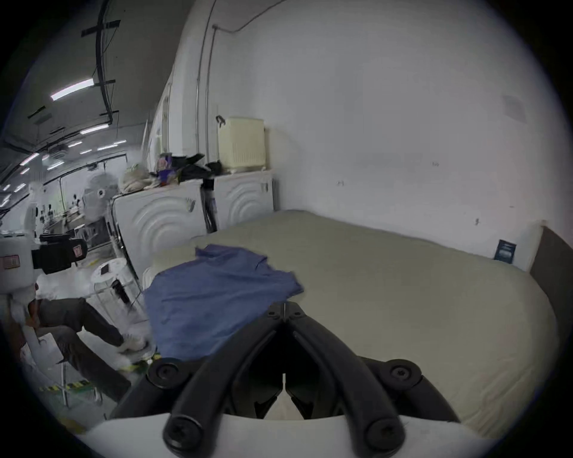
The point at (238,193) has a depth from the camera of 1.2 metres.
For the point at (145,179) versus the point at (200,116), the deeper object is the point at (200,116).
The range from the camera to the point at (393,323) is 0.3 metres.
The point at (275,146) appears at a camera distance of 1.5 metres.
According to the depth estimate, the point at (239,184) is 1.2 metres from the camera.
